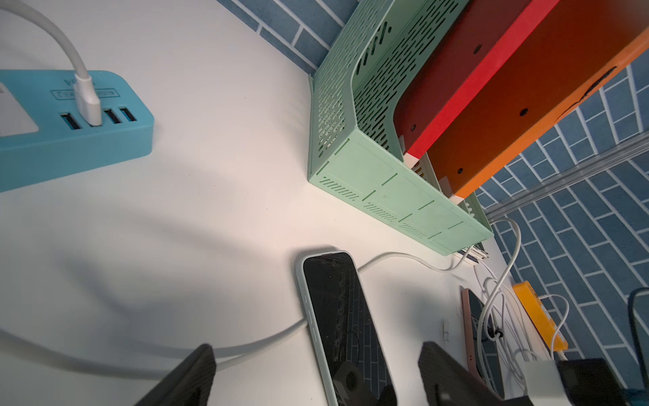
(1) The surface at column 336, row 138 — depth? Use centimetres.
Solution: 25.9 cm.
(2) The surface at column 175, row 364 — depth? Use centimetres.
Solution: 13.5 cm.
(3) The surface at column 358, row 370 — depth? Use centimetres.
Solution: 19.0 cm.
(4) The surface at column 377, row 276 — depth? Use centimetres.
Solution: 28.5 cm.
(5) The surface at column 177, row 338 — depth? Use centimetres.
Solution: 14.1 cm.
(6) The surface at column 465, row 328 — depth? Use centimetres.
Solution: 35.2 cm.
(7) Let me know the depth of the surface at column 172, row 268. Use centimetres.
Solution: 15.6 cm.
